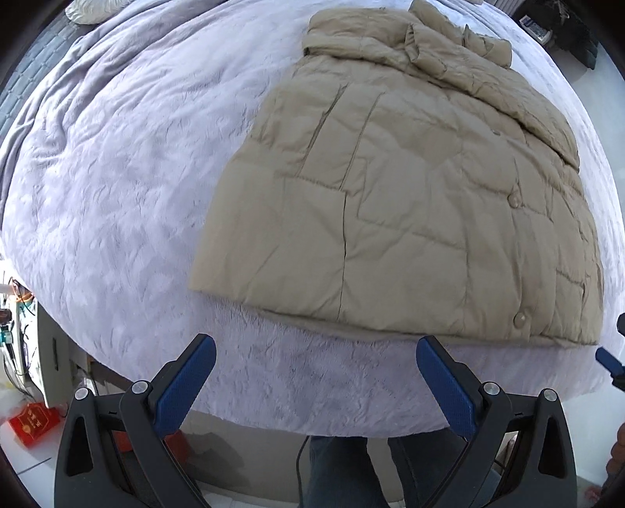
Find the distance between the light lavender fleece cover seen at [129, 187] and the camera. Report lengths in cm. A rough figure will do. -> Close to 20 centimeters.
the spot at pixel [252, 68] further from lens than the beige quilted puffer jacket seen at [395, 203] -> Yes.
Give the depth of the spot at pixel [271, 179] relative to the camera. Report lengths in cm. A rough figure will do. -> Somewhere near 17 centimeters.
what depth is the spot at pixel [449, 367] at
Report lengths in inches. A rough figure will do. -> Close to 3 inches.
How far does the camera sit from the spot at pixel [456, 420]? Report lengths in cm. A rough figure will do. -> That's 6 centimeters.
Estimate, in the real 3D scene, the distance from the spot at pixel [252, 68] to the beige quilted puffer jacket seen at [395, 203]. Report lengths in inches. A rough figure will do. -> I'd say 11 inches.
